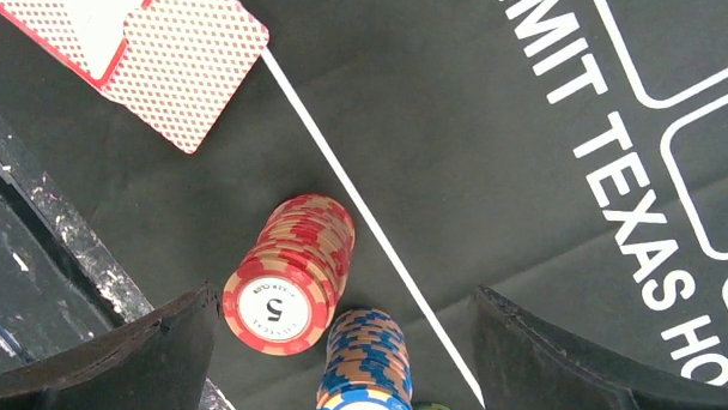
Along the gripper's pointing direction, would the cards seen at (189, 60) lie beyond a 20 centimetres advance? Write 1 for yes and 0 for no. 0
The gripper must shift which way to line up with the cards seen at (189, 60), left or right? Compared with the jaws, the cards seen at (189, 60) is off to the left.
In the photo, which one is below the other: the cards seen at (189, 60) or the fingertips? The fingertips appear below the cards seen at (189, 60) in the photo.
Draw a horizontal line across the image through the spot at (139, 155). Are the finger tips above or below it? In the image, the finger tips are below the spot at (139, 155).
